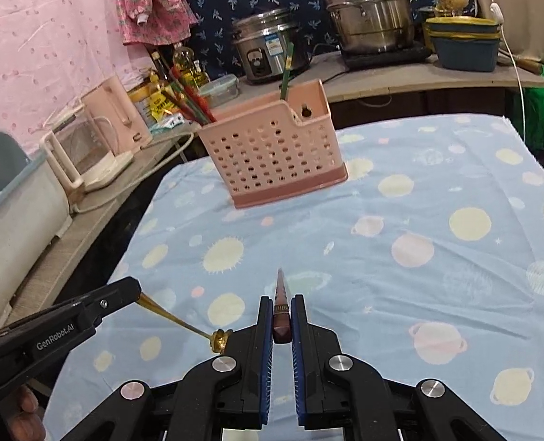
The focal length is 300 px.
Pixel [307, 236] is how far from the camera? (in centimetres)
36.8

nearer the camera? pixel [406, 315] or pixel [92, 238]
pixel [406, 315]

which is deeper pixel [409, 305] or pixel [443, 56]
pixel [443, 56]

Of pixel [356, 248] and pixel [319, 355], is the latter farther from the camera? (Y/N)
N

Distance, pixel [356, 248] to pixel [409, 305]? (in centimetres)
9.6

